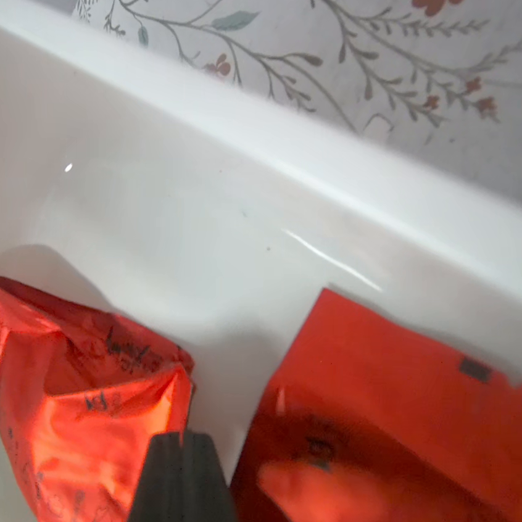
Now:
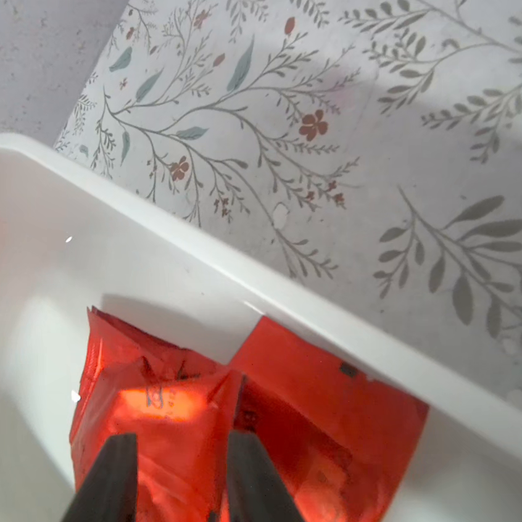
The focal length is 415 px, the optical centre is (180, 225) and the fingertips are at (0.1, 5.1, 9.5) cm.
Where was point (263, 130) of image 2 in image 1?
[349, 6]
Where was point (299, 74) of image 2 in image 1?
out of view
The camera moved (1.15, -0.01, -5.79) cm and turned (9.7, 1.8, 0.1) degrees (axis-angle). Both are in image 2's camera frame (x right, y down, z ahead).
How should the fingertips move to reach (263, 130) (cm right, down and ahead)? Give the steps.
In image 1: (349, 6)
Lens distortion: small
With the camera's turn undone = (349, 6) rotated by (-9.7, -1.8, -0.1) degrees = (323, 91)
Parallax in x = 323 - 263 = 60 px
Pixels from centre = 323 - 180 = 143 px
Depth = (focal length × move right - pixels from centre × move ahead) / parallax = (415 × 1.15 - 143 × (-5.79)) / 60 = (477.25 - (-827.97)) / 60 = 1305.22 / 60 = 21.8 cm
Right of the camera ≈ 4.4 cm
Down from the camera ≈ -4.6 cm
Offset = (right, down, depth) - fingertips = (4.4, -4.6, 21.8) - (0.1, 5.1, 9.5) = (4.3, -9.7, 12.3) cm
Between the fingers? no
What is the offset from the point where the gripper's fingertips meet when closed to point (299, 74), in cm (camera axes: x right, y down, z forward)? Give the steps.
In image 1: out of view, so can't triangulate
Depth ≈ 21.1 cm
Right of the camera ≈ 6.1 cm
Down from the camera ≈ -7.2 cm
Offset = (right, down, depth) - fingertips = (6.1, -7.2, 21.1) - (0.1, 5.1, 9.5) = (6.0, -12.3, 11.6) cm
Between the fingers? no
